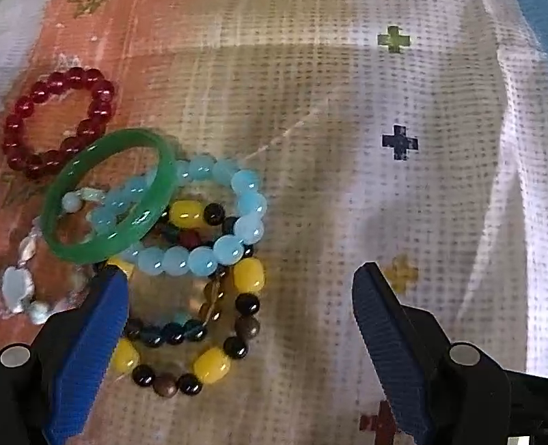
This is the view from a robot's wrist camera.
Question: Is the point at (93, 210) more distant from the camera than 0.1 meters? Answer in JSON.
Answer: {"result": true}

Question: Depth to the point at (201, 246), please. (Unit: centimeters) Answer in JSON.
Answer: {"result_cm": 17.2}

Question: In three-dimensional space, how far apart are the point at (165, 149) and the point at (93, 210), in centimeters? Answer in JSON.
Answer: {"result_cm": 4.4}

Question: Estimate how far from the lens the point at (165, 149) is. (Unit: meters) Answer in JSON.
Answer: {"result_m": 0.177}

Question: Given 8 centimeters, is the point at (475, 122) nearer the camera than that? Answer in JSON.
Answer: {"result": false}

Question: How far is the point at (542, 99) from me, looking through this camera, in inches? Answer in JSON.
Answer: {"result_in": 6.5}

